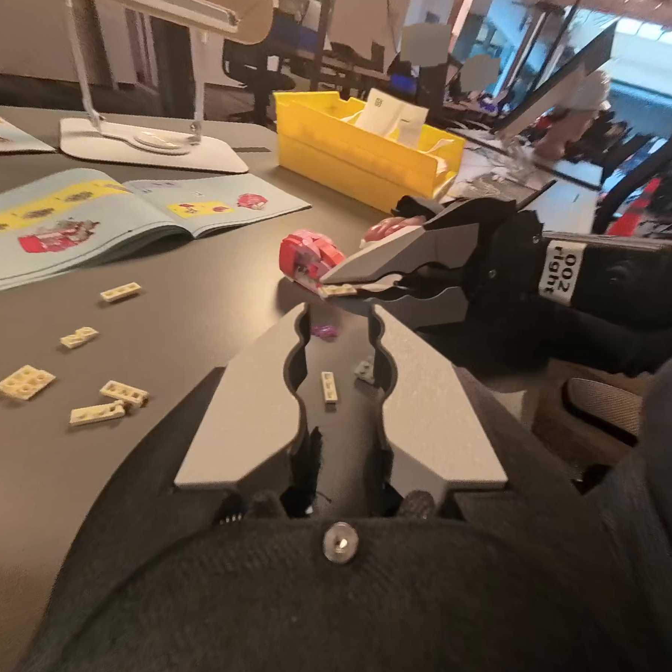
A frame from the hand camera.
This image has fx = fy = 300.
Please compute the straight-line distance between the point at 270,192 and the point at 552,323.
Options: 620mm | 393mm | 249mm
393mm
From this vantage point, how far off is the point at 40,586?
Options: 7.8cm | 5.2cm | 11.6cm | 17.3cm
11.6cm
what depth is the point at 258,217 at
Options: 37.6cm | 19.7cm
37.6cm
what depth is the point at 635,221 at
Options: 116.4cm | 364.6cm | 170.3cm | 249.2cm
249.2cm
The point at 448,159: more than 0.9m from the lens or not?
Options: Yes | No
No
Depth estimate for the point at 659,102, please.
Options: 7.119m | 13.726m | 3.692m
3.692m
